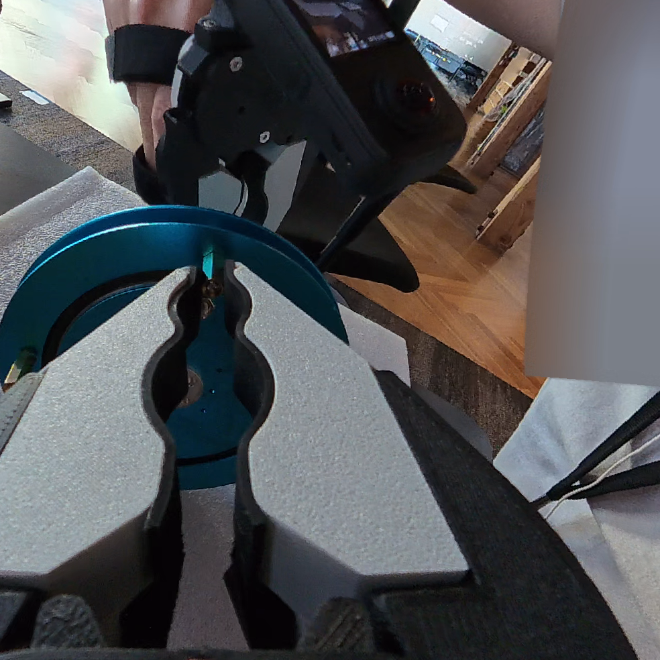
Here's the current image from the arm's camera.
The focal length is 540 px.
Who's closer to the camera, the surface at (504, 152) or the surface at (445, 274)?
the surface at (445, 274)

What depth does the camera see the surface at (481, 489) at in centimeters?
around 8.0 centimeters

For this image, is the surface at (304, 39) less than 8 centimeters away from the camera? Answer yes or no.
no

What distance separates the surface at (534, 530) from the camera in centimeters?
around 7.6 centimeters

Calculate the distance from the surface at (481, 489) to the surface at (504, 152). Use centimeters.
around 578.1 centimeters

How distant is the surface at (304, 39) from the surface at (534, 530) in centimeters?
around 15.6 centimeters

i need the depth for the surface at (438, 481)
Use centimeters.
around 8.0 centimeters

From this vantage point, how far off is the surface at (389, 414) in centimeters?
around 9.1 centimeters

